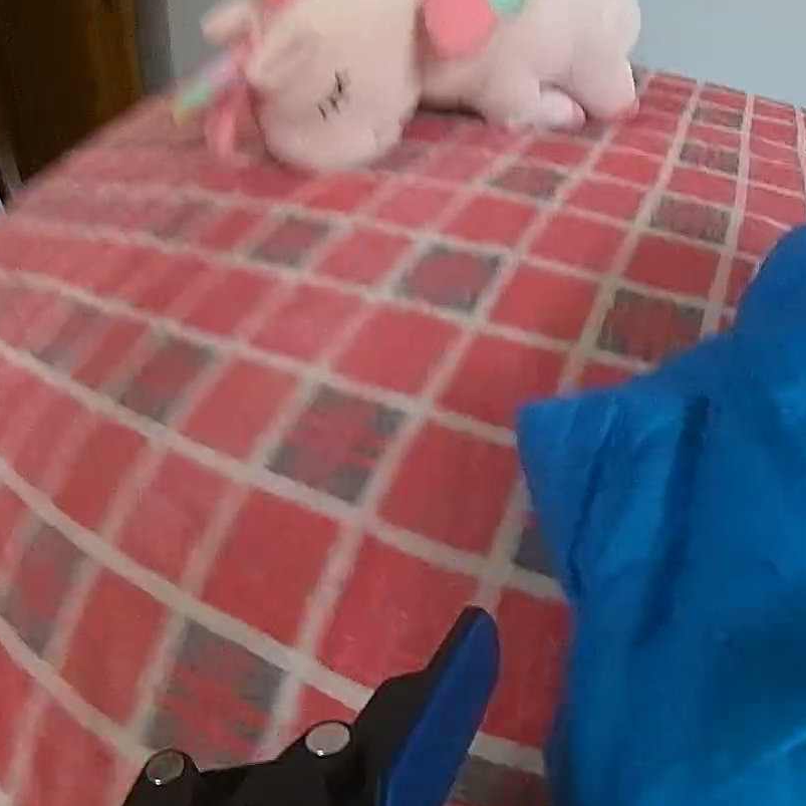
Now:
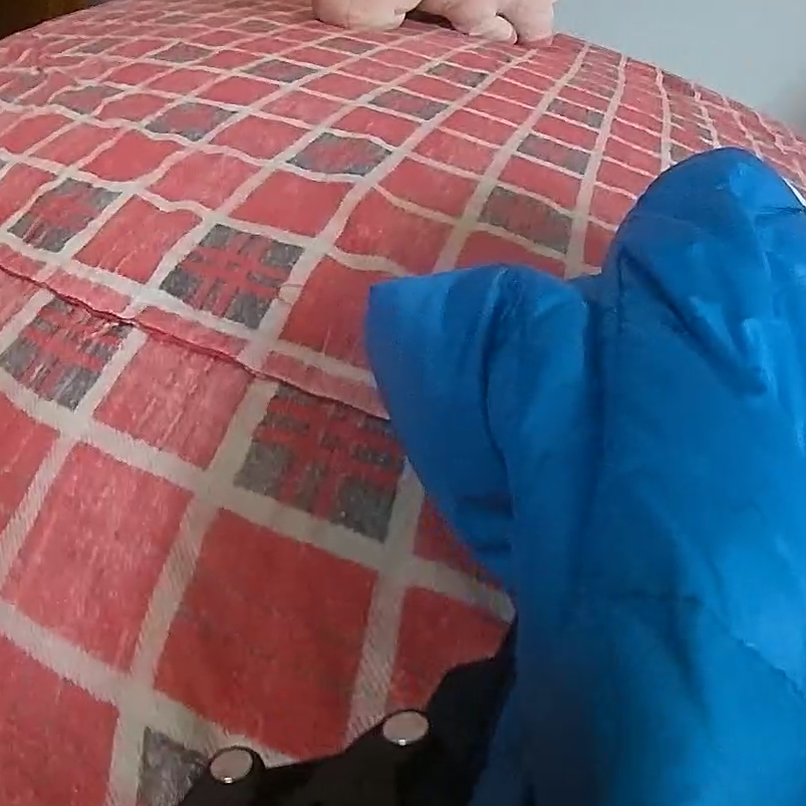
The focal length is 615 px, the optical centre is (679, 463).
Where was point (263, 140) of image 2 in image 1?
[103, 655]
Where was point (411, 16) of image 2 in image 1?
[418, 120]
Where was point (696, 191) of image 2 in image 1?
moved
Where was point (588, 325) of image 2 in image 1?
moved
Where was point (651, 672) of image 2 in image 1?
moved
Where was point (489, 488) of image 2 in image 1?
moved
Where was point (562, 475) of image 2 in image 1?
moved
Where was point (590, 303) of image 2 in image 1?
moved
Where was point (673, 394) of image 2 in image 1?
moved
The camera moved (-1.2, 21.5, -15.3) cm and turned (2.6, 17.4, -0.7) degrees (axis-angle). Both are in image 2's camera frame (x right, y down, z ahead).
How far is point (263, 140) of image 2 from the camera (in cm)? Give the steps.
Same point in image 1: (103, 655)
Lens distortion: too large to triangulate
Depth: about 21.0 cm
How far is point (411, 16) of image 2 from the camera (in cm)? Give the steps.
Same point in image 1: (418, 120)
Lens distortion: too large to triangulate
Depth: about 46.0 cm
